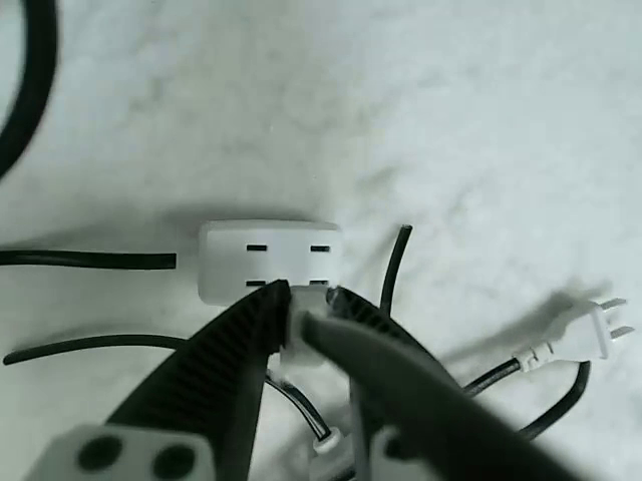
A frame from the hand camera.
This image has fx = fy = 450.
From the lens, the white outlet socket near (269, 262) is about 15.6 centimetres away.
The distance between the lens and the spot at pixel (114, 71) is 16.1 centimetres.
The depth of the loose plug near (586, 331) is 17.6 centimetres.
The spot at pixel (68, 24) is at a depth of 15.8 centimetres.
